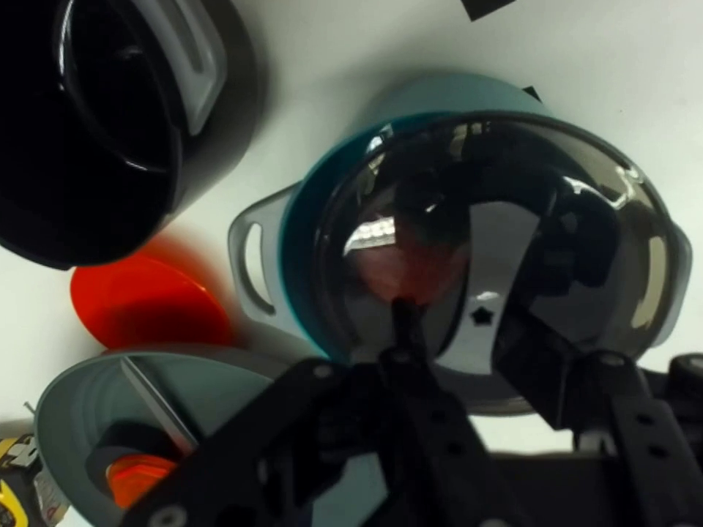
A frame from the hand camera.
nearer the camera, point <557, 350> or point <20, 254> ... point <557, 350>
the red dish at pixel <151, 307> observed depth ... 12.1 inches
the lid at pixel <502, 241> distance to camera ... 6.3 inches
distance between the lid at pixel <502, 241> and point <20, 254> ... 7.0 inches
est. distance the red dish at pixel <151, 307> to point <557, 350> ... 9.5 inches
point <146, 54> depth (from camera) ... 6.2 inches
estimated depth of point <168, 214> ... 7.1 inches
point <701, 344> z distance from camera ... 10.3 inches
